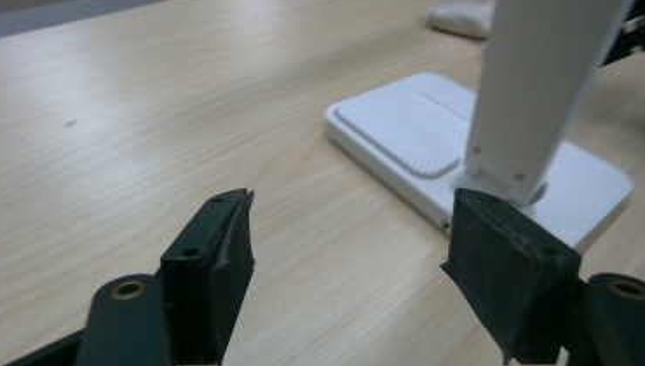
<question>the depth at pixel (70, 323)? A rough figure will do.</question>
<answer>approx. 17 centimetres</answer>
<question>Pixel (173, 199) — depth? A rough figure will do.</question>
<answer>approx. 23 centimetres</answer>
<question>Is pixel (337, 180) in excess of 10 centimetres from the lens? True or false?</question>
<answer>true</answer>
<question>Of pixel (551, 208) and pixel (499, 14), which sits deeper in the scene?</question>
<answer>pixel (551, 208)</answer>
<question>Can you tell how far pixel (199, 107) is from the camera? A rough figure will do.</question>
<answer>approx. 30 centimetres</answer>
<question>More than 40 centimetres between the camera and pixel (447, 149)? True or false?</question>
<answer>false</answer>
